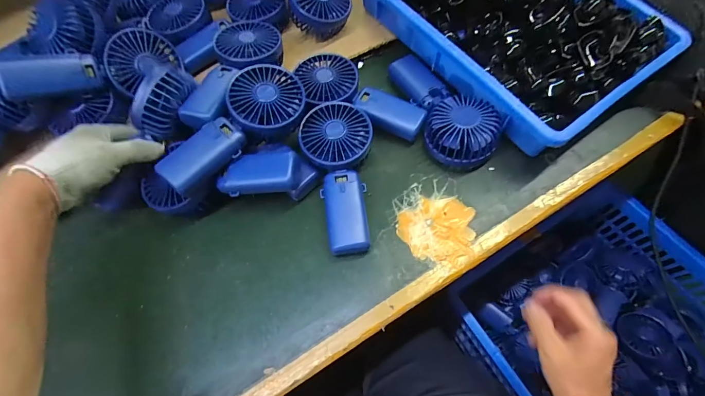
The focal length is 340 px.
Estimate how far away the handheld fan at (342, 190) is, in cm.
40.0
